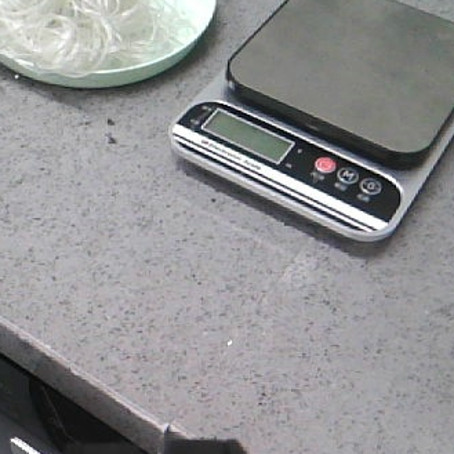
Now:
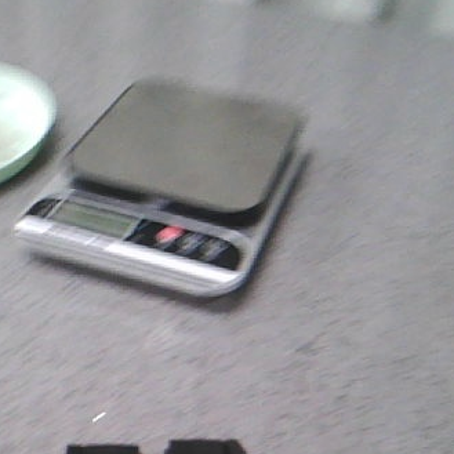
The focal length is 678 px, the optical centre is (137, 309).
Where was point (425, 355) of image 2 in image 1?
out of view
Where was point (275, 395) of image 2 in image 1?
[404, 354]
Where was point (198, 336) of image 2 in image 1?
[337, 277]
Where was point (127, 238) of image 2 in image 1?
[281, 162]
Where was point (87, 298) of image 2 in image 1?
[232, 218]
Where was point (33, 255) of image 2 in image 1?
[184, 162]
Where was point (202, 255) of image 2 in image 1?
[354, 195]
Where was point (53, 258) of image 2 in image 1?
[203, 169]
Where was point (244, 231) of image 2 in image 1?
[404, 174]
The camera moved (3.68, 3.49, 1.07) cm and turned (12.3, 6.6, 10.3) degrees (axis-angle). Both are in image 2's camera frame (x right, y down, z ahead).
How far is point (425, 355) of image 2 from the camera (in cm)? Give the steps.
Match in image 1: out of view, so can't triangulate
Estimated depth ~ 37.4 cm
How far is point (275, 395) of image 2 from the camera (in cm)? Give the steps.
Match in image 1: (404, 354)
Lens distortion: small
Corrected for the turn = (404, 354) rotated by (-12.3, -6.6, -10.3) degrees = (341, 457)
Parallax in x = 341 - 275 = 66 px
Pixels from centre = 341 - 137 = 204 px
Depth = (focal length * move right - pixels from centre * move ahead) / parallax = (678 * 3.68 - 204 * 1.07) / 66 = (2495.04 - 218.28) / 66 = 2276.76 / 66 = 34.5 cm
